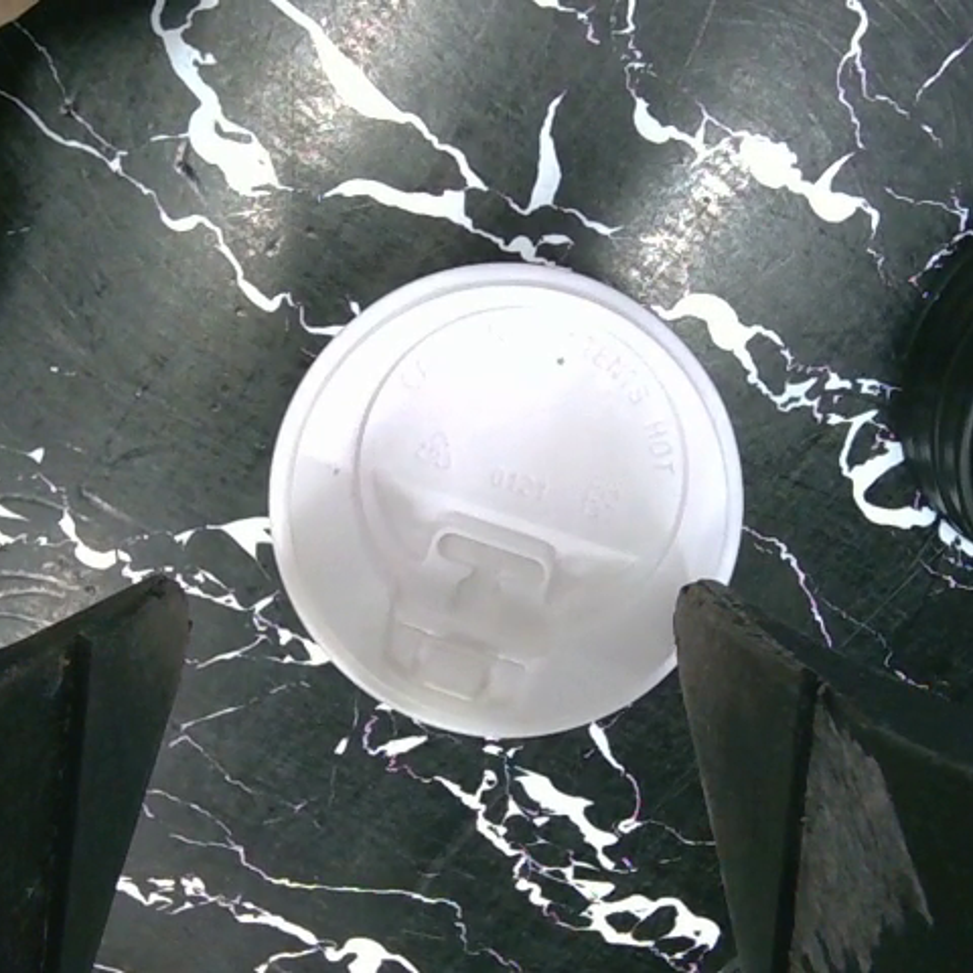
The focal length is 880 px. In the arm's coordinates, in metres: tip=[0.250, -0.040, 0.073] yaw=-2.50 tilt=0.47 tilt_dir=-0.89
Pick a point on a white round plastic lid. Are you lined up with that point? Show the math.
White round plastic lid: at (509, 497)
Spot straight below the gripper: (428, 572)
Offset right in the picture ≈ 0.015 m
Offset up in the picture ≈ 0.014 m
Picture right, in the arm's axes = (cos(yaw), sin(yaw)) = (cos(-2.50), sin(-2.50)) = (-0.801, -0.598)
Picture up, in the arm's axes = (-sin(yaw), cos(yaw)) = (0.598, -0.801)
Move = offset right * picture right + offset up * picture up = 0.015 * (-0.801, -0.598) + 0.014 * (0.598, -0.801) = (-0.004, -0.020) m
New position = tip + move = (0.250, -0.040) + (-0.004, -0.020) = (0.246, -0.060) m
Distance to move = sqrt((-0.004)^2 + (-0.020)^2) = 0.02040 m
Lined up (within 0.02 m)? 0.02040 >= 0.02, so no
